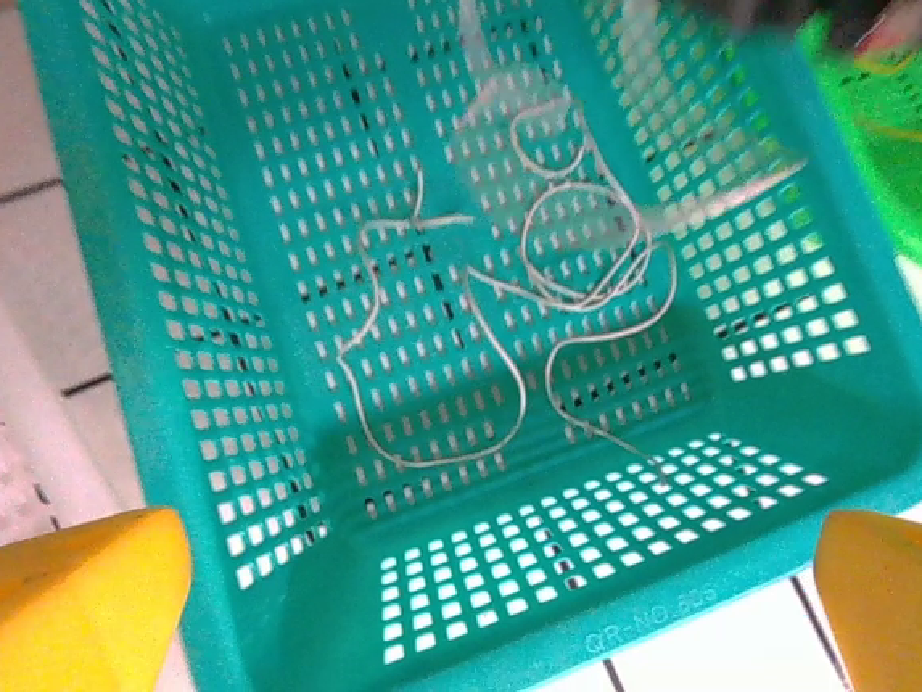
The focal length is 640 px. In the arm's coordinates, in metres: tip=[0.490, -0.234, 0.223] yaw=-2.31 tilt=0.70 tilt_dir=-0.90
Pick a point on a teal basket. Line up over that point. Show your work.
Teal basket: pixel (156, 306)
Spot straight below the gripper: (436, 486)
Gap right in the picture ≈ -0.096 m
Gap up in the picture ≈ 0.061 m
Picture right, in the arm's axes = (cos(yaw), sin(yaw)) = (cos(-2.31), sin(-2.31)) = (-0.674, -0.739)
Picture up, in the arm's axes = (-sin(yaw), cos(yaw)) = (0.739, -0.674)
Move = gap right × picture right + gap up × picture up = -0.096 × (-0.674, -0.739) + 0.061 × (0.739, -0.674) = (0.110, 0.030) m
New position = tip + move = (0.490, -0.234) + (0.110, 0.030) = (0.600, -0.204) m
Distance to move = √(0.110² + 0.030²) = 0.114 m
Lined up before moving (within 0.02 m)? 0.114 ≥ 0.02, so no
